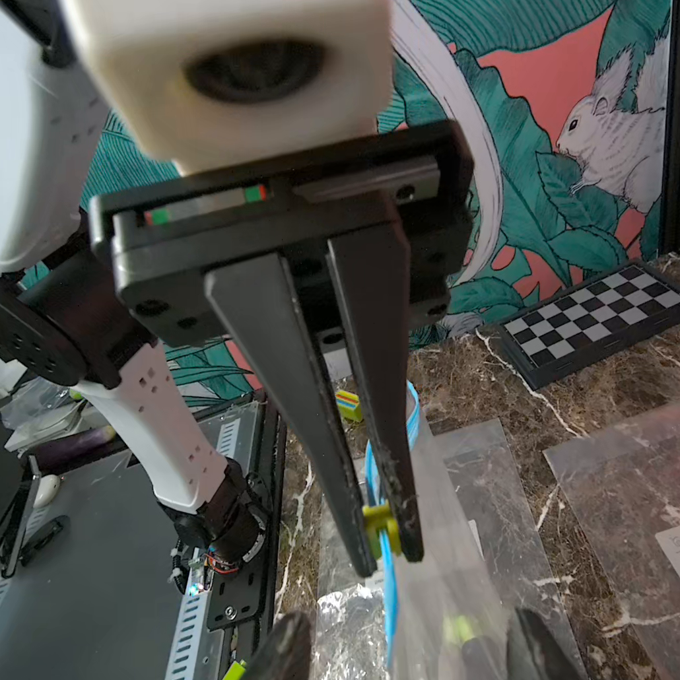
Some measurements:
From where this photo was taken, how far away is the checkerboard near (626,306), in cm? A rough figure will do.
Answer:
63 centimetres.
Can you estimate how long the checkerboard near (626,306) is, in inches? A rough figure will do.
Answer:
10 inches or so.
